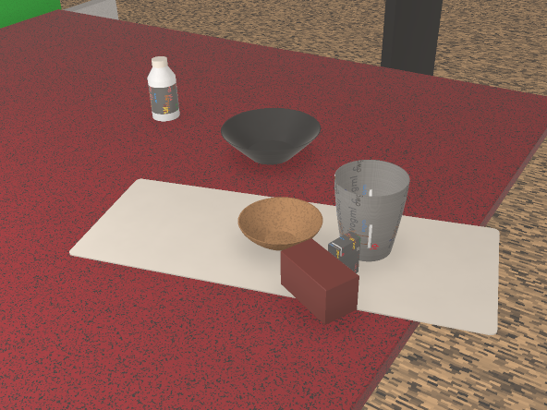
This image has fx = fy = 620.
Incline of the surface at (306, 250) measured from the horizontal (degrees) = 0 deg
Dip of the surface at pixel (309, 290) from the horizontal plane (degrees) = 90 deg
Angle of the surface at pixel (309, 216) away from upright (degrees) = 41 deg
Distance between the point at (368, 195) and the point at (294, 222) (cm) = 11.2 cm
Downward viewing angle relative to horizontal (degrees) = 32 deg
